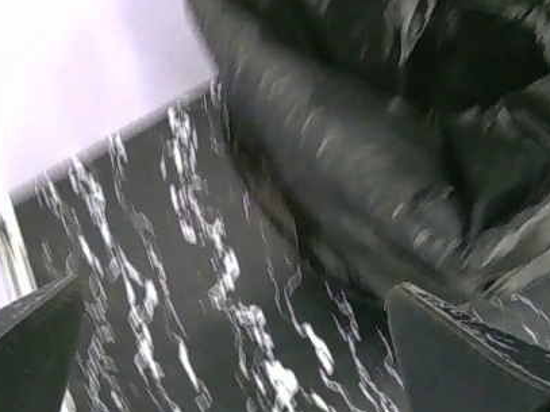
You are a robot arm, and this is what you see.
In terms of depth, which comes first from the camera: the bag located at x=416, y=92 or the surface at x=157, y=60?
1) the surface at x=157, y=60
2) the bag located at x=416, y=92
2
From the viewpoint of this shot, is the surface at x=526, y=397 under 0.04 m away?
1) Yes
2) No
2
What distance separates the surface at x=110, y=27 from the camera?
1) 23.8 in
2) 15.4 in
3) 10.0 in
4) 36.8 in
1
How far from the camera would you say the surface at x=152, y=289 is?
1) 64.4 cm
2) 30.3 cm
1
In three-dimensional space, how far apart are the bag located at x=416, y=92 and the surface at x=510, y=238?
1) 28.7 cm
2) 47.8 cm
1
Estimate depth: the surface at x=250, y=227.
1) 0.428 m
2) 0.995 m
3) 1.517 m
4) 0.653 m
4
